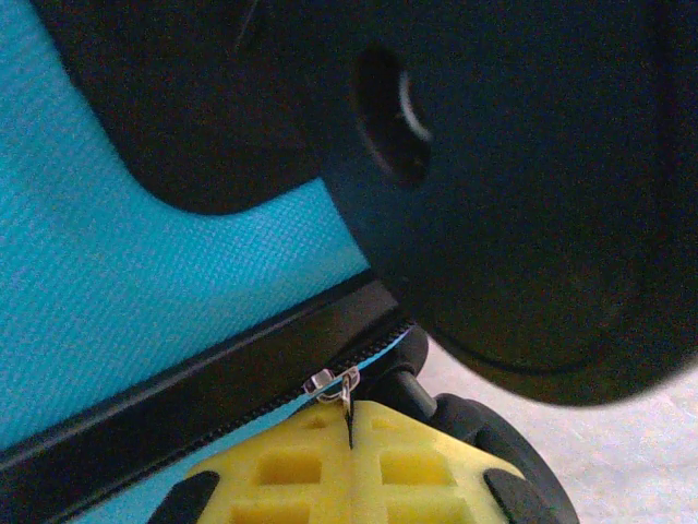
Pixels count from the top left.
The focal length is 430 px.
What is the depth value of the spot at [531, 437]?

18.7 centimetres

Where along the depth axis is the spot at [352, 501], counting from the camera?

5.7 centimetres

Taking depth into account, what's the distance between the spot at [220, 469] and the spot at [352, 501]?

2.1 centimetres

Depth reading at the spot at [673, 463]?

17.2 centimetres

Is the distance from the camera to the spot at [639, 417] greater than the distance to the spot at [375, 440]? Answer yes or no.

yes

